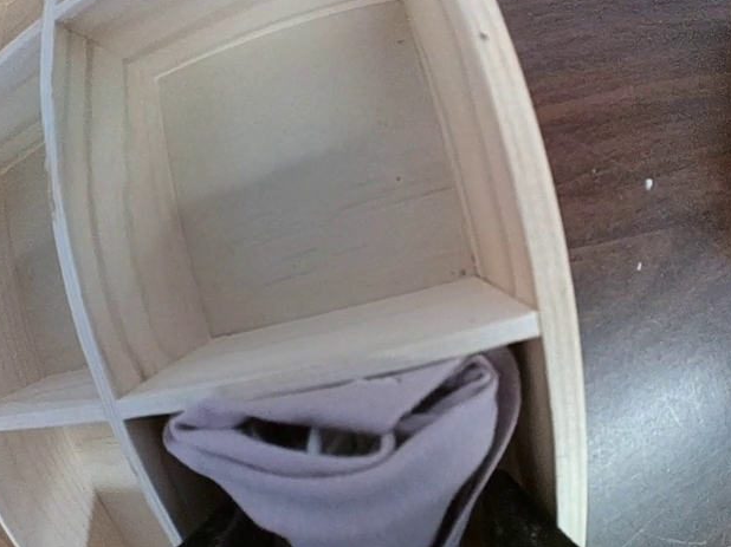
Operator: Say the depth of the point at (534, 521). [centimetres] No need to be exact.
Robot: Around 6 centimeters.
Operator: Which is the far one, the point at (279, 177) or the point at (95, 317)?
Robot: Farther: the point at (279, 177)
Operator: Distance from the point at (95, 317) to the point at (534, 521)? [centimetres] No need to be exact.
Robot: Straight line: 10 centimeters.
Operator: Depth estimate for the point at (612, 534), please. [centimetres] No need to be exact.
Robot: Around 11 centimeters.
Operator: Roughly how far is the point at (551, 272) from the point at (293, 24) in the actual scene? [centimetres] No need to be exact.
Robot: They're about 10 centimeters apart.
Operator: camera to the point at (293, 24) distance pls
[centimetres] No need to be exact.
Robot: Looks like 10 centimeters.
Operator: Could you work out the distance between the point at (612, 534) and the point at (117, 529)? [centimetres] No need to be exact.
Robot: The distance is about 21 centimeters.
